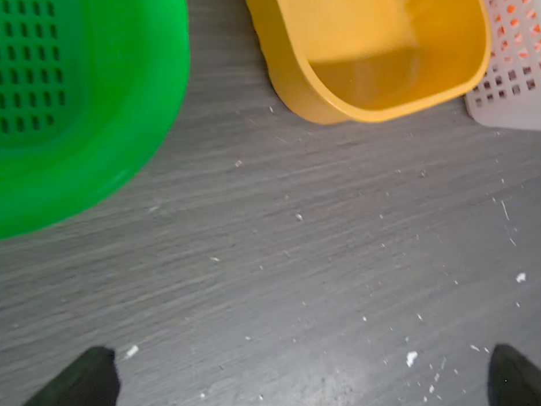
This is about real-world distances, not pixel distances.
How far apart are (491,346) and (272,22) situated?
0.29 metres

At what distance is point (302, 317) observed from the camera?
0.26 m

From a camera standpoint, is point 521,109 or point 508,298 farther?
point 508,298

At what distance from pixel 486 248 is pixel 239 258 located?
0.22 metres

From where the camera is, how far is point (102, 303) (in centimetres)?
21.6

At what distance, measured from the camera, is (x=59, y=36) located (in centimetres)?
20.9

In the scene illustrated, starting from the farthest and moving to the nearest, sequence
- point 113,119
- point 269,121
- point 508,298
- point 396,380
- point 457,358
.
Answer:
1. point 508,298
2. point 457,358
3. point 396,380
4. point 269,121
5. point 113,119

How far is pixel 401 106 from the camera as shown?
0.22 meters

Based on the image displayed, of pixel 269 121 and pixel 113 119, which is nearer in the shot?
pixel 113 119

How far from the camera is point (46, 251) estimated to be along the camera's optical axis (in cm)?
20.7

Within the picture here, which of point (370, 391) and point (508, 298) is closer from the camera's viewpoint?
point (370, 391)

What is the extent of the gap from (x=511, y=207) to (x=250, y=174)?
0.25 metres

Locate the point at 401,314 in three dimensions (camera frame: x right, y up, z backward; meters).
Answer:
(0.097, -0.074, -0.290)

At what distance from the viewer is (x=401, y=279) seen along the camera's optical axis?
0.29m

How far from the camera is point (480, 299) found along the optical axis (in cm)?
32.1

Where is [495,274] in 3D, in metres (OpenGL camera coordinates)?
(0.194, -0.056, -0.330)

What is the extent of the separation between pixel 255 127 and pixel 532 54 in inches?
7.45

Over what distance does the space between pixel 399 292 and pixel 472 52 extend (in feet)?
0.55

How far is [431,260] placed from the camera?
0.30 m

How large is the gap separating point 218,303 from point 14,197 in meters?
0.14

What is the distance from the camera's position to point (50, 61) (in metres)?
0.21

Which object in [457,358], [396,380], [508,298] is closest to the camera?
[396,380]

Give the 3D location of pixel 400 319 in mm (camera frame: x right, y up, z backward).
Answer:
(96, -78, -289)
